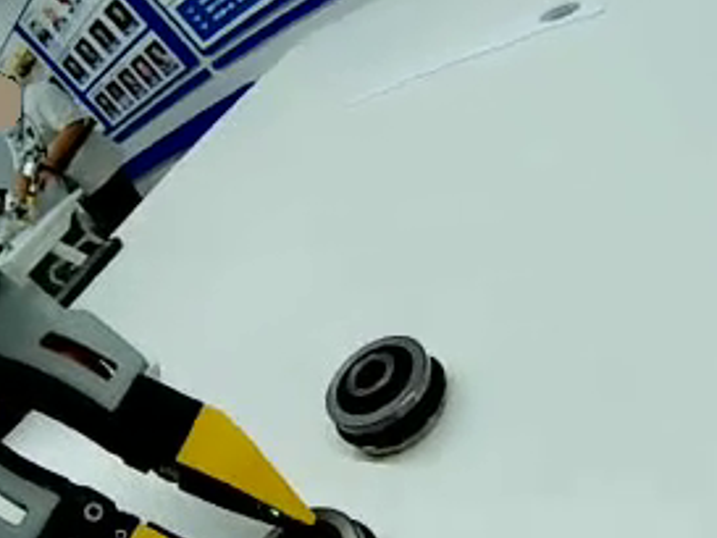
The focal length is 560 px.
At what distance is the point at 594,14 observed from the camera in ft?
1.27

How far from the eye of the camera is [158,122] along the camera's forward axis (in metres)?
3.31

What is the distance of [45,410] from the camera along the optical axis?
152 mm

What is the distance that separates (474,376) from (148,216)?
0.65 meters

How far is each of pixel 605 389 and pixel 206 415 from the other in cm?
12.4

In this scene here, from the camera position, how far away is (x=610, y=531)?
125 mm

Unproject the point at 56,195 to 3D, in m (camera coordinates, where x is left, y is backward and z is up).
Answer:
(1.320, -2.200, 0.352)

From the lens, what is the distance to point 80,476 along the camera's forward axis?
291 millimetres

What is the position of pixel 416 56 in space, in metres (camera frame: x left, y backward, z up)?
(-0.070, -0.559, 0.222)

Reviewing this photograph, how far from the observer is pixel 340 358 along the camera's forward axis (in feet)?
0.82

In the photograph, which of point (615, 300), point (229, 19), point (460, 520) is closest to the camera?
point (460, 520)

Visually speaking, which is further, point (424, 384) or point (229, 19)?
point (229, 19)

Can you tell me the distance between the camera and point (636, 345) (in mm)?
166

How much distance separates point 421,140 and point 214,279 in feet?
0.61

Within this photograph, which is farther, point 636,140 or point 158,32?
point 158,32

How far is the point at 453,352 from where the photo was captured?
0.21 meters

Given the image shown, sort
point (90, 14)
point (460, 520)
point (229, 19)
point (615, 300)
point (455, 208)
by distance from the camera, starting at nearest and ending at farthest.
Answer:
point (460, 520) → point (615, 300) → point (455, 208) → point (229, 19) → point (90, 14)

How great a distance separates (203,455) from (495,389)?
0.10 m

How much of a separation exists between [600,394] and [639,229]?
77 millimetres

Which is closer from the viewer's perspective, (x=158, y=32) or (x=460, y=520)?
(x=460, y=520)

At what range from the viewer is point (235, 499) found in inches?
6.00

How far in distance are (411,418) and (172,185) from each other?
722 mm

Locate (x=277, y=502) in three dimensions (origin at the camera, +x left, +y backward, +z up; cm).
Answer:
(2.1, -14.9, -6.7)
